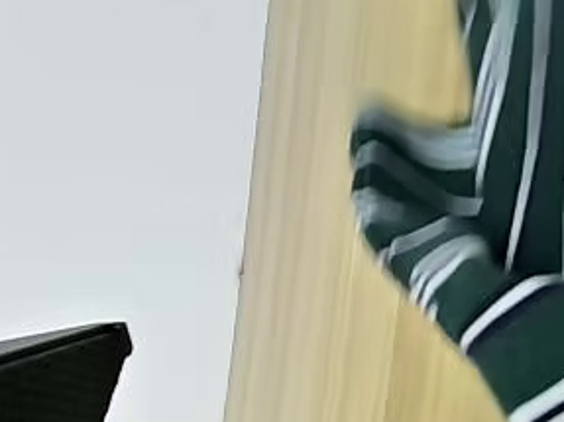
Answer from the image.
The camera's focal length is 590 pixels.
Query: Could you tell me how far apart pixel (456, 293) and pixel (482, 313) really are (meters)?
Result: 0.010 m
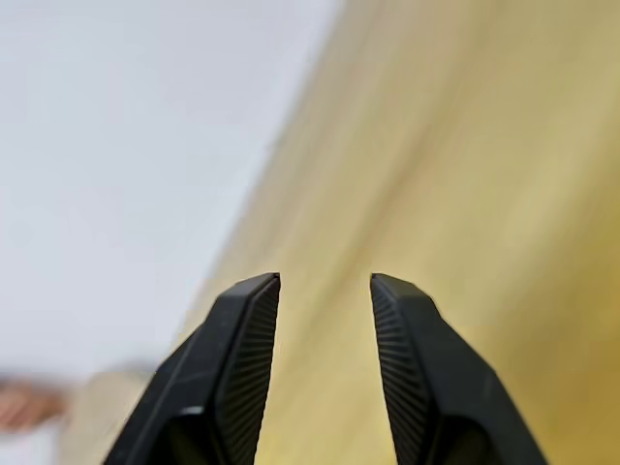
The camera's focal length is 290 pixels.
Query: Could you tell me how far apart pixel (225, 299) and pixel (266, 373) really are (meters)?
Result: 0.024 m
